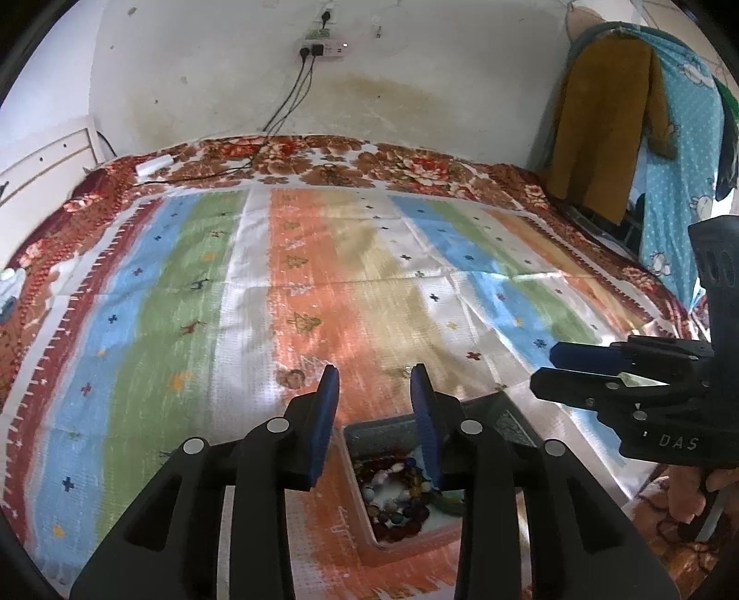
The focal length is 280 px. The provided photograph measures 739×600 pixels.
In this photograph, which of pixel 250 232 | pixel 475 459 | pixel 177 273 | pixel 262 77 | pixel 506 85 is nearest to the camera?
pixel 475 459

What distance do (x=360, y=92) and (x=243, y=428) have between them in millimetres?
1112

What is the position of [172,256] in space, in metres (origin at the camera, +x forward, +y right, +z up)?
(0.384, -0.337, 0.081)

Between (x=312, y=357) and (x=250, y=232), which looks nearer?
(x=312, y=357)

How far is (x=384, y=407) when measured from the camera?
26.6cm

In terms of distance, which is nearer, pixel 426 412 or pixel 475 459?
pixel 475 459

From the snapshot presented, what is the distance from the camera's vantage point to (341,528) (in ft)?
0.538

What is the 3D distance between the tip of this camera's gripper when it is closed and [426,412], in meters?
0.043

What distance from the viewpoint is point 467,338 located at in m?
0.368

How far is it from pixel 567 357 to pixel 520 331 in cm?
26.6

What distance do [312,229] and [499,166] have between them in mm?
1030

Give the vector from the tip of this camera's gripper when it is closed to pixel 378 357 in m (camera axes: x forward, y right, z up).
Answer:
(0.185, 0.005, -0.025)

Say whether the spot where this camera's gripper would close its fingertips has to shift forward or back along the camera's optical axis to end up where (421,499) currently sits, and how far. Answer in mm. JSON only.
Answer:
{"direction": "forward", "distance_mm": 50}

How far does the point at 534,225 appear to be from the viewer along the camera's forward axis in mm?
914

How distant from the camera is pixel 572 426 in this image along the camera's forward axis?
9.28 inches

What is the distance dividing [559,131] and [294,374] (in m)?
1.397

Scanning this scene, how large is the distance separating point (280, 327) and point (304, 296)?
0.222 feet

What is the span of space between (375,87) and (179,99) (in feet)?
2.462

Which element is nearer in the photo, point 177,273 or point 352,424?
point 352,424

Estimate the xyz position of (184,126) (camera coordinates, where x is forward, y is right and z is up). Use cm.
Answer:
(72.9, -71.2, 67.2)

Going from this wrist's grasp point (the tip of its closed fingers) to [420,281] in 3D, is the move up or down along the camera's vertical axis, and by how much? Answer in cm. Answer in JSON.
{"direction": "up", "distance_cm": 7.1}

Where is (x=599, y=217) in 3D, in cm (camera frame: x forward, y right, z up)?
(94.8, 102.4, 39.9)

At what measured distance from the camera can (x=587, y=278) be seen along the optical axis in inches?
25.03

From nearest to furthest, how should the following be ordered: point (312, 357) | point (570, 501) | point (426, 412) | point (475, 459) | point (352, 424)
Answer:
point (570, 501), point (475, 459), point (426, 412), point (352, 424), point (312, 357)

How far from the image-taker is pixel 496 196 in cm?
101.4

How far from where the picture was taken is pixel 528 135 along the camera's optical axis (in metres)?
1.098

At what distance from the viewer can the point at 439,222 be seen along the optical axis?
67.1cm
